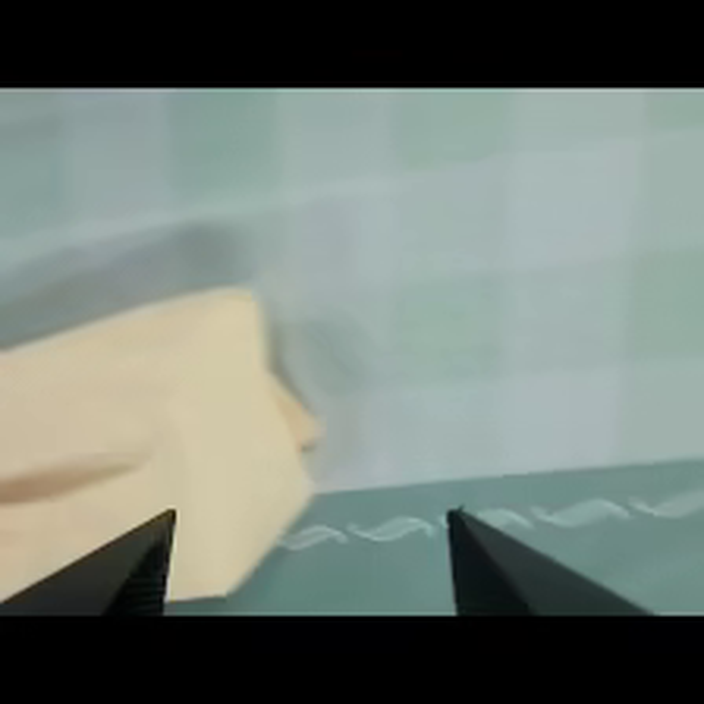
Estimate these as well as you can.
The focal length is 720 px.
[request] What is the Euclidean distance between the surface at (x=595, y=271) and the surface at (x=595, y=554), in cm?
[reply] 10.6 centimetres
[request] From where this photo was taken, how far away is the surface at (x=441, y=416), in cm?
[reply] 26.9 centimetres
[request] i need the depth for the surface at (x=331, y=215)
Measure in cm.
[reply] 25.7 centimetres
[request] I want to know how far the surface at (x=218, y=139) is from the camera. Measure in cm.
[reply] 25.6 centimetres
[request] Find which of the surface at (x=33, y=429) and the surface at (x=595, y=271) lies farther from the camera.
[reply] the surface at (x=33, y=429)
